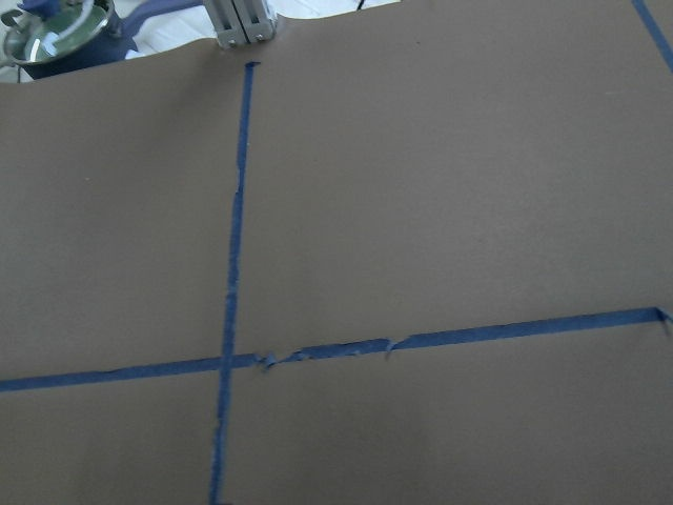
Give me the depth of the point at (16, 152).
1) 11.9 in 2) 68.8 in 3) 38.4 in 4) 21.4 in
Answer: 4)
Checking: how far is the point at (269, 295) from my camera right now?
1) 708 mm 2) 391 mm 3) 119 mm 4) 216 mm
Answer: 2)
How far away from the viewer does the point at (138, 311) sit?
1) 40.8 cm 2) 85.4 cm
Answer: 1)
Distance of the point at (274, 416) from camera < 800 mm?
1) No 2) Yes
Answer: 2)
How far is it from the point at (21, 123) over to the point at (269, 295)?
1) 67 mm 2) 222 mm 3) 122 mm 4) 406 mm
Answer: 4)
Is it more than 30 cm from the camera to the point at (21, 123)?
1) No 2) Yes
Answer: 2)
